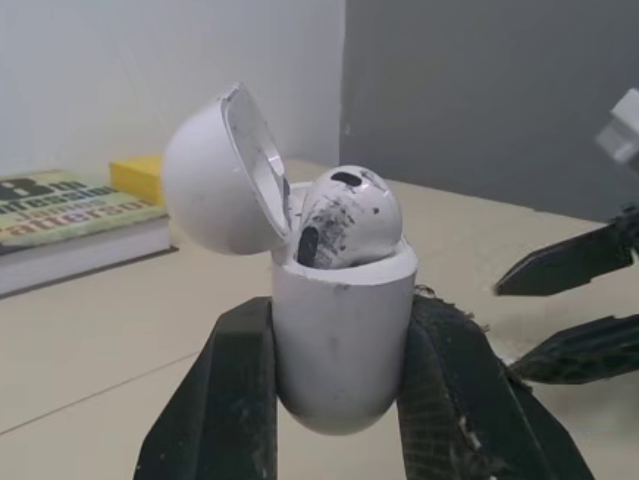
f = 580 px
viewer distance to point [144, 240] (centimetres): 48.7
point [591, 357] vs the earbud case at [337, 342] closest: earbud case at [337, 342]
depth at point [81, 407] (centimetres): 27.8
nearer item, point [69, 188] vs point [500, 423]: point [500, 423]
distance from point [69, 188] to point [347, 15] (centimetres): 53.5
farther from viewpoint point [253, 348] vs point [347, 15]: point [347, 15]
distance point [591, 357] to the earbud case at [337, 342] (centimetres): 22.0
